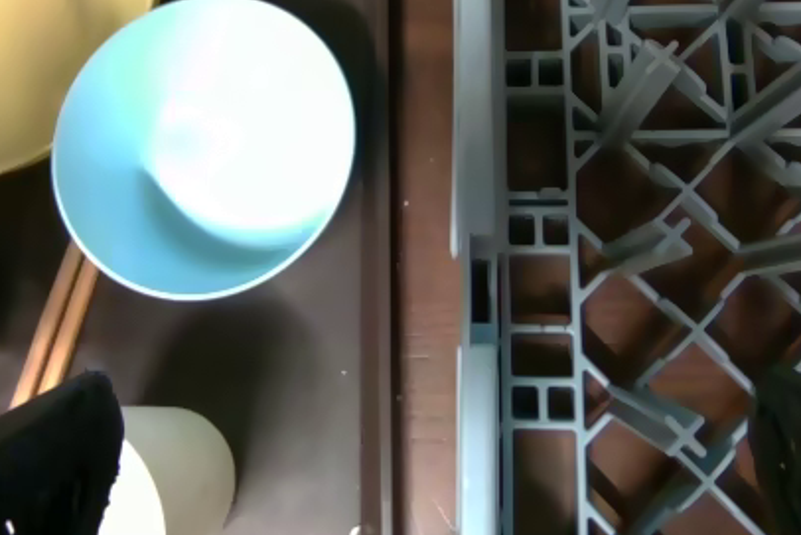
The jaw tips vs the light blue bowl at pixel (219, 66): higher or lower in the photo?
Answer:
In the photo, the jaw tips appear lower than the light blue bowl at pixel (219, 66).
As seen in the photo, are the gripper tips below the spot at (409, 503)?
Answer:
No.
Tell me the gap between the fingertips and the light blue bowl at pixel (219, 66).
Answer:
0.221 meters, roughly.
